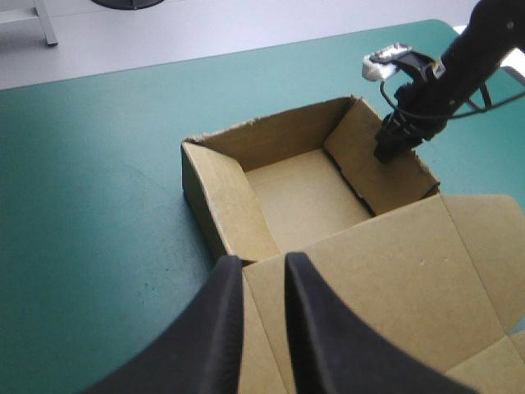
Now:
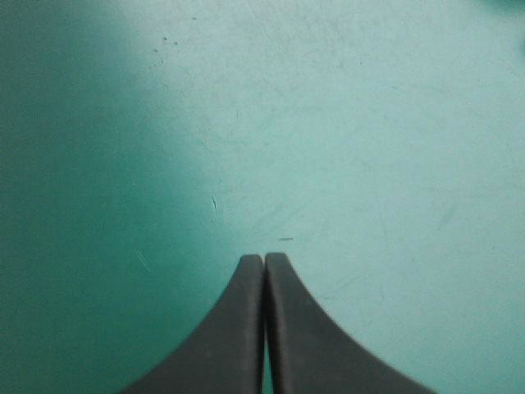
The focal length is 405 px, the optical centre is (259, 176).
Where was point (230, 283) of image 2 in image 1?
on the gripper
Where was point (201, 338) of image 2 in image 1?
on the gripper
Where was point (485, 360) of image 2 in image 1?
out of view
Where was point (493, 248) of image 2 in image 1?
out of view
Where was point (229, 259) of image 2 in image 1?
out of view
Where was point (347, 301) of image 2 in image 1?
out of view
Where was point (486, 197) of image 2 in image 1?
out of view
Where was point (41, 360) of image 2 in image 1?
out of view
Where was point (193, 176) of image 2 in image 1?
out of view
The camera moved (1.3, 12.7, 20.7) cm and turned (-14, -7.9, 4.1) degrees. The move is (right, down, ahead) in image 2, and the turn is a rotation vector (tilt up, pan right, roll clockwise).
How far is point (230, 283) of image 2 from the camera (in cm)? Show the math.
Match in image 1: it moves with the camera, so can't triangulate
Depth ~ 9.8 cm
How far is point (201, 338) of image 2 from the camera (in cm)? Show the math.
Match in image 1: it moves with the camera, so can't triangulate
Depth ~ 7.5 cm
